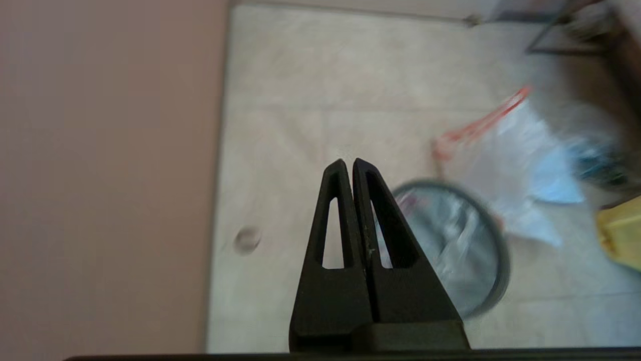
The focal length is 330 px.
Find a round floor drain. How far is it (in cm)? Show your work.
Position in the image: (248, 237)
Edge pixels: (240, 254), (254, 226)
Apparent size = sqrt((254 - 240)^2 + (254 - 226)^2) = 31 px
Actual size ≈ 7.5 cm
Depth = focal length * actual size / apparent size = 330 * 7.5 / 31 = 79.8 cm
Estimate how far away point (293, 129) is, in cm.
99.8
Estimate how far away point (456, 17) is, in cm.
135.1
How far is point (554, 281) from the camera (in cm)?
85.4
